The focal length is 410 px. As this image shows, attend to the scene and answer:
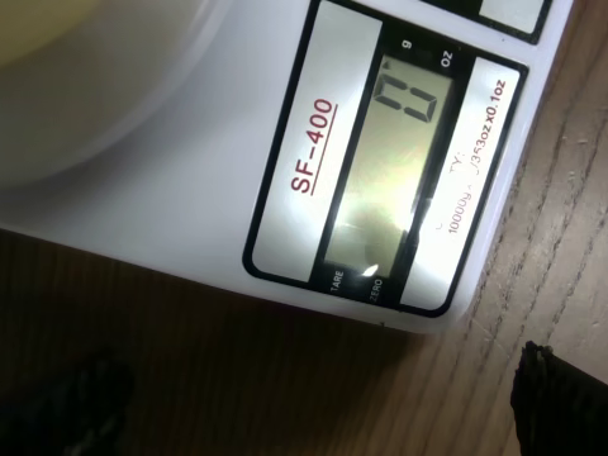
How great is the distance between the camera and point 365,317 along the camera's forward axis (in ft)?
0.350

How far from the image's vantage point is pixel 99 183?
98mm

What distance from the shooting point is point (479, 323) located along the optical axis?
12.4 centimetres

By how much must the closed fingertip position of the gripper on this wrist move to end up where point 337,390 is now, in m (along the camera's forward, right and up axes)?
(0.033, 0.006, -0.017)

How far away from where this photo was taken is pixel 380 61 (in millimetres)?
96

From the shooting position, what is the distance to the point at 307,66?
0.095m

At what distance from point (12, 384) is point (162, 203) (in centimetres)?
8.5

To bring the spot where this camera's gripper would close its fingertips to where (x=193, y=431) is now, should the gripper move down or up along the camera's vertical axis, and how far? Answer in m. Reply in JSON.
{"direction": "down", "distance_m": 0.031}

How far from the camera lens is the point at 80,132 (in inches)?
3.46

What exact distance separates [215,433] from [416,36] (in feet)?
0.422

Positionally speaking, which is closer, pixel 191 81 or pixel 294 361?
pixel 191 81

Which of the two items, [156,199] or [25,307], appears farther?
[25,307]

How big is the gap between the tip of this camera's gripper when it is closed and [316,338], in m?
0.031

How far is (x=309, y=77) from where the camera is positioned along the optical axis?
96 mm

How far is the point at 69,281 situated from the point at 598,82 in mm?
167

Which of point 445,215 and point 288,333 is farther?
point 288,333

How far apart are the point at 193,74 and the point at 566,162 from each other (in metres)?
0.107

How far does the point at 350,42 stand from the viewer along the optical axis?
95mm

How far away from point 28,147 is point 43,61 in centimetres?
1.8

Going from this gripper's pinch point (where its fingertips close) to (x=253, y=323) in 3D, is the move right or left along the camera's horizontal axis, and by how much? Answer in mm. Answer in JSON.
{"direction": "left", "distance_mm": 20}

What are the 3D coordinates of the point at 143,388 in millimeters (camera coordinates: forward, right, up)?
(130, -50, -50)

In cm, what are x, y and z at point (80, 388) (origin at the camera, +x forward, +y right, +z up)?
(8.2, -4.3, -3.1)

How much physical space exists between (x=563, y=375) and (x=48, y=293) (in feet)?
0.452

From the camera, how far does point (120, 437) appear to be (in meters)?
0.133

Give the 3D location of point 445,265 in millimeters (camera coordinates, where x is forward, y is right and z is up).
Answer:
(106, 37, -10)
